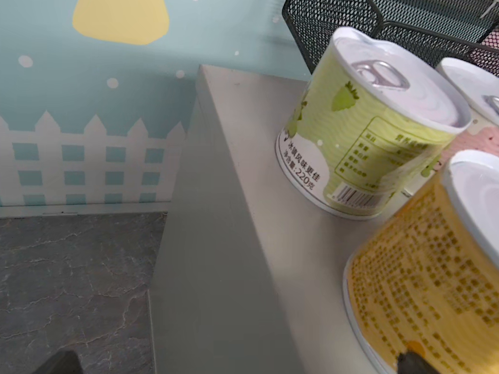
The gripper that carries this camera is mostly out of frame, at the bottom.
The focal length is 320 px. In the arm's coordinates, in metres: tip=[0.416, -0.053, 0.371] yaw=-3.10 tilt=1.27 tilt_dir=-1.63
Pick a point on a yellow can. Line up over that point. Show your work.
Yellow can: pixel (487, 290)
Going straight down, the gripper lands: below the picture
Offset right in the picture: about 0.064 m
Offset up in the picture: about 0.013 m
Picture right, in the arm's axes = (cos(yaw), sin(yaw)) = (cos(-3.10), sin(-3.10)) = (-0.999, -0.042)
Picture up, in the arm's axes = (-sin(yaw), cos(yaw)) = (0.042, -0.999)
Move = offset right * picture right + offset up * picture up = 0.064 * (-0.999, -0.042) + 0.013 * (0.042, -0.999) = (-0.063, -0.016) m
New position = tip + move = (0.416, -0.053) + (-0.063, -0.016) = (0.353, -0.069) m
Distance to move = sqrt((-0.063)^2 + (-0.016)^2) = 0.065 m
Lined up before moving (within 0.02 m)? 0.065 >= 0.02, so no
